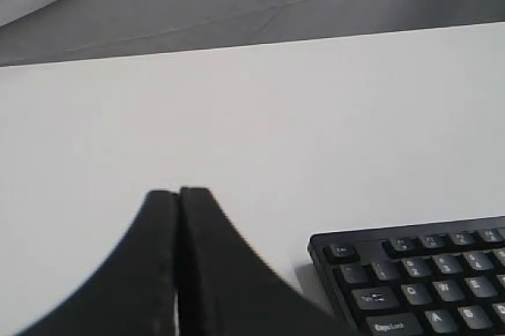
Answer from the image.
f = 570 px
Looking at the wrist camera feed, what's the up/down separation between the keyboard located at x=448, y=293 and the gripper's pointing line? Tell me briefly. 13.8 cm down in the tool frame.
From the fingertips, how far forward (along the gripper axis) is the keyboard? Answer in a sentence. It's 15.8 cm.
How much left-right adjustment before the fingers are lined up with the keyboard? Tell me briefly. 15.0 cm right to line up with the keyboard.
